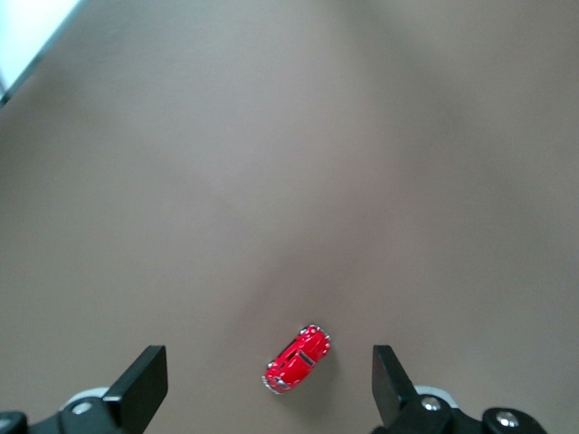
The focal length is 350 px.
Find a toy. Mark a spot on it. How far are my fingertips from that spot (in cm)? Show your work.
Where the fingertips would meet: pixel (270, 353), depth ≈ 16.4 cm
Toy: pixel (297, 360), depth ≈ 49.4 cm
Ahead = object depth - fingertip depth = 49.4 - 16.4 = 33.0 cm
Right of the fingertips ≈ 1.7 cm
Down from the fingertips ≈ 13.5 cm
Total distance = sqrt(ahead^2 + right^2 + down^2) = sqrt(33.0^2 + 1.7^2 + 13.5^2) = 35.7 cm
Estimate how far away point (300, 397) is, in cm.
53.4
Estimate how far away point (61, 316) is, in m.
0.494
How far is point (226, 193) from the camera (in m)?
0.501
